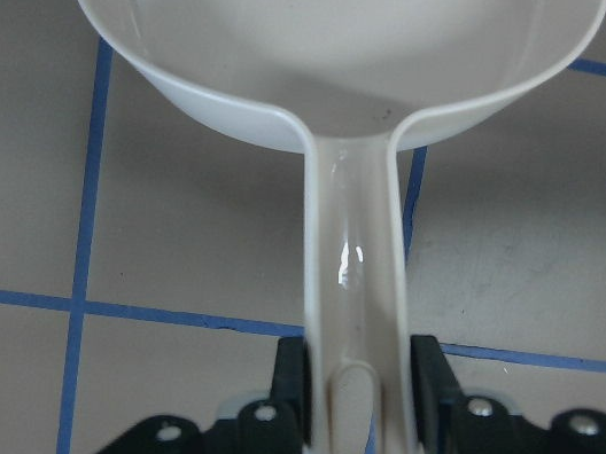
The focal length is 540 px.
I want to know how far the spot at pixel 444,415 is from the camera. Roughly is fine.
~12 cm.
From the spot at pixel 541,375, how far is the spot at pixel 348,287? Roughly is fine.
~35 cm.
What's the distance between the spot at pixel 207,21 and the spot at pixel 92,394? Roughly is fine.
~30 cm.
